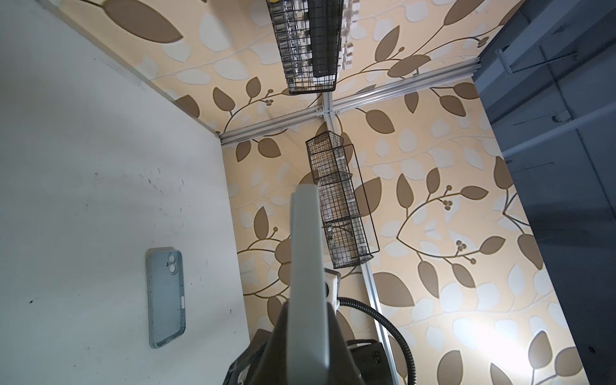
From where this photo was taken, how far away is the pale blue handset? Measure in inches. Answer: approx. 15.6 inches
